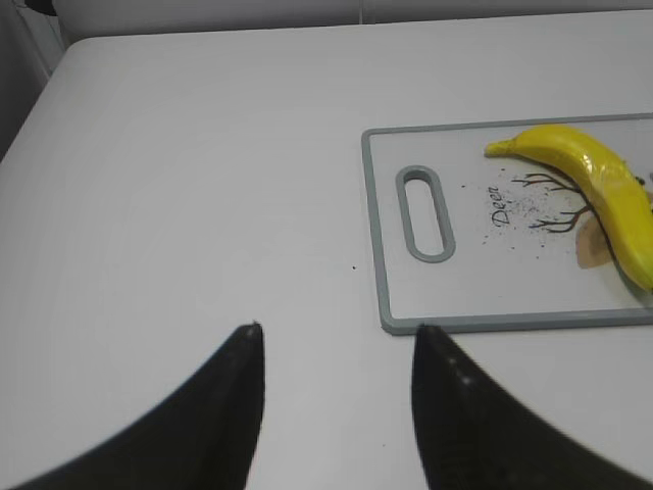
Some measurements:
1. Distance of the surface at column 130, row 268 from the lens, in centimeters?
41.8 centimeters
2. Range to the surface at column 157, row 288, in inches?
15.9 inches
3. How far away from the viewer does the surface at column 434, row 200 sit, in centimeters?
45.0 centimeters
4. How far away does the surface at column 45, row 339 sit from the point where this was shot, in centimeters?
38.0 centimeters
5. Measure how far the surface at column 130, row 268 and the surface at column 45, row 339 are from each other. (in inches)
3.1 inches
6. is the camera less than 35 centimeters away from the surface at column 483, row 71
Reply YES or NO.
NO
